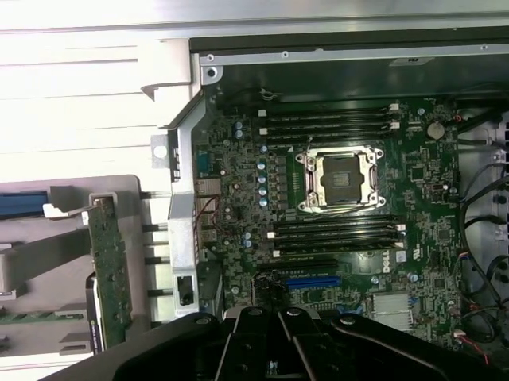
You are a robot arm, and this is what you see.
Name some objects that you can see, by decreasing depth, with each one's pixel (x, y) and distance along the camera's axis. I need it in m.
1. black cable: [495, 220]; 0.381 m
2. black cable: [495, 145]; 0.377 m
3. black cable: [495, 113]; 0.375 m
4. black cable: [456, 269]; 0.371 m
5. blue plastic part: [342, 309]; 0.367 m
6. blue plastic part: [320, 282]; 0.365 m
7. black cable: [490, 271]; 0.359 m
8. black cable: [491, 321]; 0.358 m
9. green circuit board: [250, 179]; 0.358 m
10. green circuit board: [45, 316]; 0.351 m
11. blue plastic part: [203, 160]; 0.350 m
12. black cable: [499, 87]; 0.339 m
13. black cable: [496, 184]; 0.324 m
14. green circuit board: [107, 243]; 0.316 m
15. blue plastic part: [14, 205]; 0.284 m

